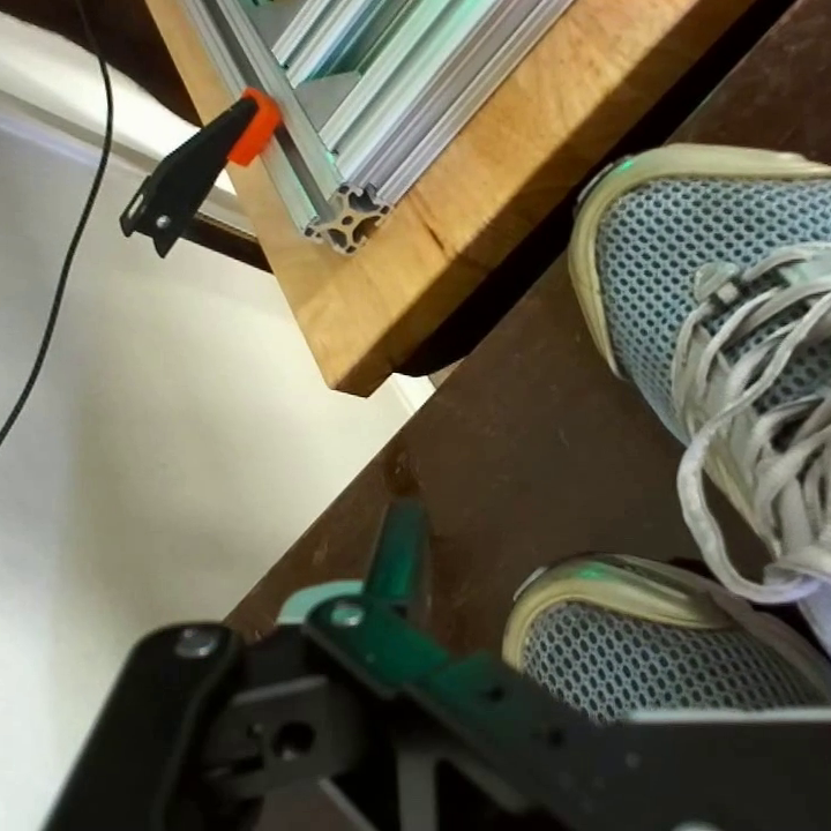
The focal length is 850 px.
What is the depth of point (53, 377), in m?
0.844
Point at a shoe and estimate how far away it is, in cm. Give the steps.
Position in the image: (636, 638)
Edges: (504, 638), (802, 638)
Span in the image = 802 − 504 = 298 px
Actual span ≈ 9.5 cm
Depth = focal length × actual span / span in the image = 850 × 9.5 / 298 = 27.1 cm
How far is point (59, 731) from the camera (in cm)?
59.9
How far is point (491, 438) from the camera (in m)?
0.371
